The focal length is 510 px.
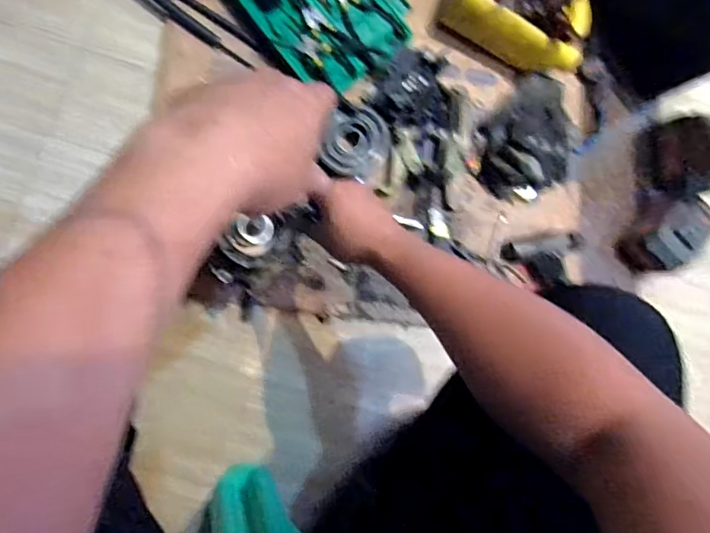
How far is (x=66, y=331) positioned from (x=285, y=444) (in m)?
0.604

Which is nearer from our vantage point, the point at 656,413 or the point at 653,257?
the point at 656,413

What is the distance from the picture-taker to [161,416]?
2.230ft

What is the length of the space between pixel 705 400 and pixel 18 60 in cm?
133.8

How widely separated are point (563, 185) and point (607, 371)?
22.60 inches

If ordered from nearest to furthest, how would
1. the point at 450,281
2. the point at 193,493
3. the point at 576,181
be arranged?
the point at 450,281 → the point at 193,493 → the point at 576,181

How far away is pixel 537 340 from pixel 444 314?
0.247 ft

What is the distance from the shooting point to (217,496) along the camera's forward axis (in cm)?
68.3

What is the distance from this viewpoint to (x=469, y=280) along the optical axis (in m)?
0.437

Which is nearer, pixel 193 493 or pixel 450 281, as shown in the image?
pixel 450 281

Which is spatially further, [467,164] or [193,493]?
[467,164]

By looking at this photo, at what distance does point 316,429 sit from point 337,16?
616 mm

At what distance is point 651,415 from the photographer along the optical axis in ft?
1.132

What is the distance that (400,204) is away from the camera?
79.0 centimetres

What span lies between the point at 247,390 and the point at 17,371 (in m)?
0.578

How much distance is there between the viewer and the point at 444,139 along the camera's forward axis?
0.739m

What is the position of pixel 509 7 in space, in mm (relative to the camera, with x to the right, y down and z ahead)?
(226, -387, 760)

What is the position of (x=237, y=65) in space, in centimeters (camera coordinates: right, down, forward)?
(-18.0, -30.5, 73.1)

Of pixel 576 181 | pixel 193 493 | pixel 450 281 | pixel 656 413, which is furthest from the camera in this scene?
pixel 576 181

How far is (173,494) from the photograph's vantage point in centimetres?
67.9

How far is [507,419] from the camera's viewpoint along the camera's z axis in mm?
411

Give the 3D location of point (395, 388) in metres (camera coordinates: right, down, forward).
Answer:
(0.051, 0.170, 0.773)

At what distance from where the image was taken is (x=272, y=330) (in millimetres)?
731
